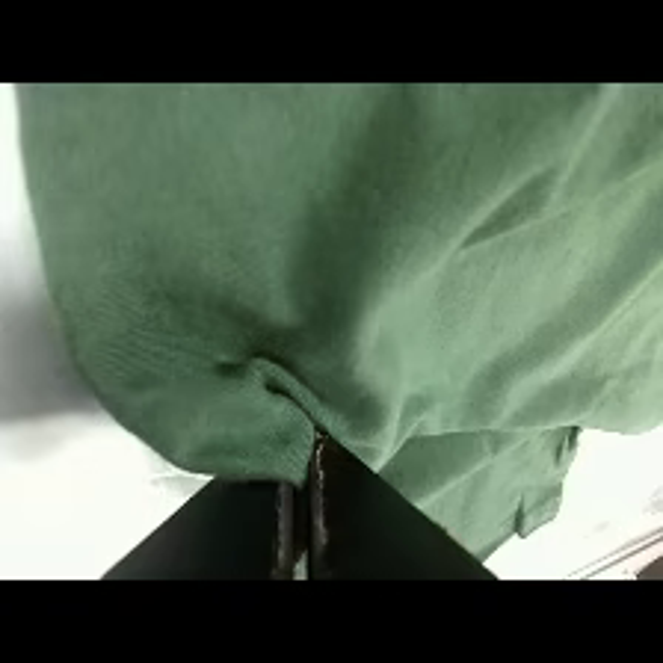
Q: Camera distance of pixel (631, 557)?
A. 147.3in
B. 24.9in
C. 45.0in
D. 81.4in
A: B
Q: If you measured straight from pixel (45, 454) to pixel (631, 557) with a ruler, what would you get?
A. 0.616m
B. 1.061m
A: A
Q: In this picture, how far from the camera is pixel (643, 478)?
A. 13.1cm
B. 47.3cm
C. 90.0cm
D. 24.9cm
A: B
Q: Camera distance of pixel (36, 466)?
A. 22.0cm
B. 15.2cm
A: B
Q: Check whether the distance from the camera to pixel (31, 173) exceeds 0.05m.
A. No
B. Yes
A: B
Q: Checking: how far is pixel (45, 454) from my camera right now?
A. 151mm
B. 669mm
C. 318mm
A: A
